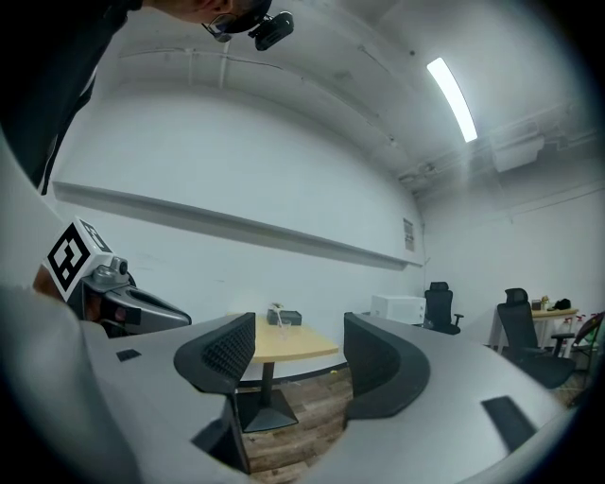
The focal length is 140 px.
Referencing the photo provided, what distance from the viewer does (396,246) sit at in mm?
1879

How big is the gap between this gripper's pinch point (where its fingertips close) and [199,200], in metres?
1.118

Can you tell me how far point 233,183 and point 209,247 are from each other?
0.533 m

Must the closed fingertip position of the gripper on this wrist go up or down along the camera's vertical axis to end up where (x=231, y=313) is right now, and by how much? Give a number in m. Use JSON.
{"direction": "down", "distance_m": 0.519}

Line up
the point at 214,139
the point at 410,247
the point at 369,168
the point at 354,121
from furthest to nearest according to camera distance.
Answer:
the point at 410,247 > the point at 369,168 > the point at 354,121 > the point at 214,139

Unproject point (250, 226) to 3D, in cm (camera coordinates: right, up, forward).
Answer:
(-45.1, 13.0, 117.5)

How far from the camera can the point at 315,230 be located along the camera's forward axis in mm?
1274

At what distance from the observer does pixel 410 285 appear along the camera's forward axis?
2231 mm

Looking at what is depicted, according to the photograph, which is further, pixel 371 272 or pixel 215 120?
pixel 371 272

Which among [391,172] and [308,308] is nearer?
[308,308]

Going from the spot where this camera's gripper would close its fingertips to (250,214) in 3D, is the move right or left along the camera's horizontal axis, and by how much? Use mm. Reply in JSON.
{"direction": "left", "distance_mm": 393}

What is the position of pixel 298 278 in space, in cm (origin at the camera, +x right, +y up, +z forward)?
(-4.3, -34.3, 130.4)

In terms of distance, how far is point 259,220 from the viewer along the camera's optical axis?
106.0 centimetres

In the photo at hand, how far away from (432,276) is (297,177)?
2.941m

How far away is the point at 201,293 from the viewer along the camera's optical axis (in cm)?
92.9

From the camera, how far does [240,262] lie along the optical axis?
110.3cm

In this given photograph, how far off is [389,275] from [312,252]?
1.392 m

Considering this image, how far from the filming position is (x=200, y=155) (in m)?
0.910

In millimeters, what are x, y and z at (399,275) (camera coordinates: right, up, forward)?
(1593, -562, 2069)

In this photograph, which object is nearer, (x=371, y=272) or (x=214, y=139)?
(x=214, y=139)

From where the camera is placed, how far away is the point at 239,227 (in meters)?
1.135

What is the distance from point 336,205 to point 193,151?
1.408m

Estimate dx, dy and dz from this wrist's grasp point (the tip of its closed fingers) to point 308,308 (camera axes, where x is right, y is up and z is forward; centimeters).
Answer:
(6.3, -59.3, 119.4)

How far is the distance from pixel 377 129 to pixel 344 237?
4.900ft

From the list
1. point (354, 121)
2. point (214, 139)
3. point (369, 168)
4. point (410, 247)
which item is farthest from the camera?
point (410, 247)

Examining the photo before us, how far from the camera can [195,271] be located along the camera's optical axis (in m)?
0.933

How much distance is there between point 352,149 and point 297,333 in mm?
2275
